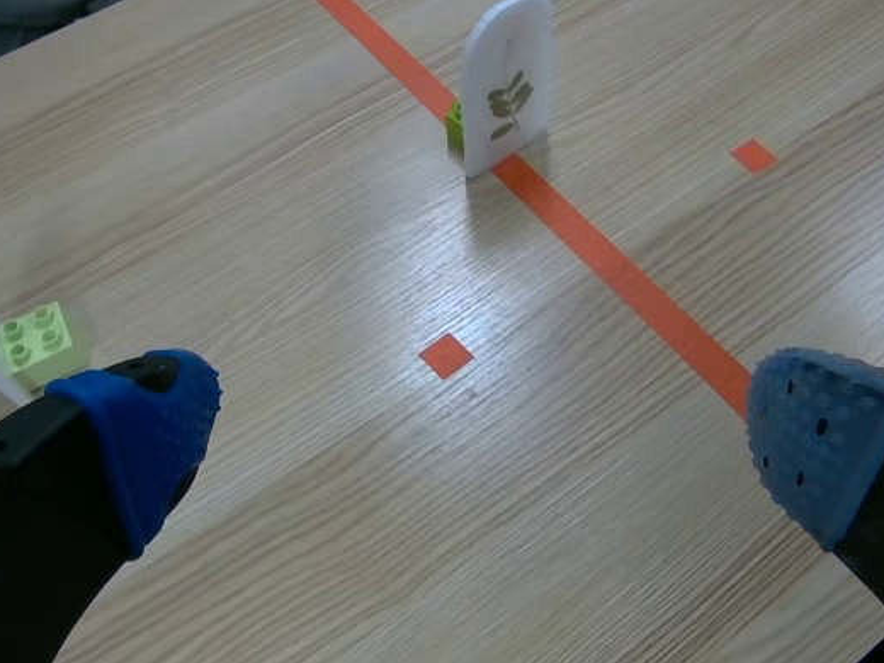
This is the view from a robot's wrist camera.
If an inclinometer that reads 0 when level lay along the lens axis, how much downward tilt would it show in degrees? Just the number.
62
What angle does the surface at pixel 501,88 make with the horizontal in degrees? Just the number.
87
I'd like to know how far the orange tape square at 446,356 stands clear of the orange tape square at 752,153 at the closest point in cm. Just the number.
19
